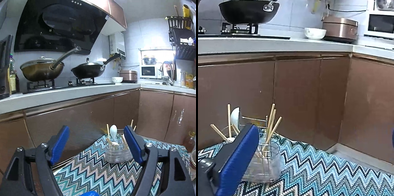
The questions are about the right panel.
The actual distance between the point at (267,70) and the zigzag cloth @ (322,193) is close to 46.4cm.
The actual distance between the point at (216,11) and the point at (309,108) is close to 80.9cm.
The actual distance between the point at (237,69) and the chopsticks @ (271,125) is close to 24.5cm.
The actual distance between the point at (231,28) and the point at (275,27) is close to 50.0cm.
Relative to the camera, the zigzag cloth @ (322,193) sits at a depth of 41.7cm.
